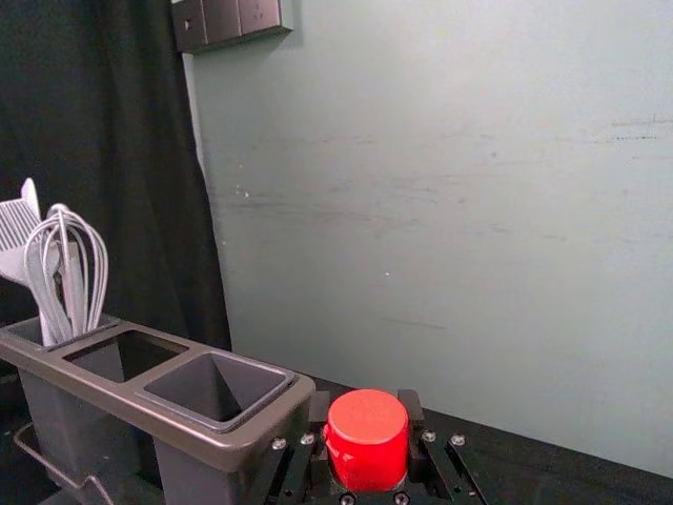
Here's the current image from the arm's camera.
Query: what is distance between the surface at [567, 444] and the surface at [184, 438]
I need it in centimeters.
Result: 71.5 cm.
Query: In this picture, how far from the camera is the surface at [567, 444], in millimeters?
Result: 677 mm.
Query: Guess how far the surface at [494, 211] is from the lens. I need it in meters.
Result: 0.638 m.
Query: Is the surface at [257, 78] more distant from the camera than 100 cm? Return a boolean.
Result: False
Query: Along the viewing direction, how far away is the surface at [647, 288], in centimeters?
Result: 56.2 cm.
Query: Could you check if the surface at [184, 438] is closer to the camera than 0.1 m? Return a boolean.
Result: False
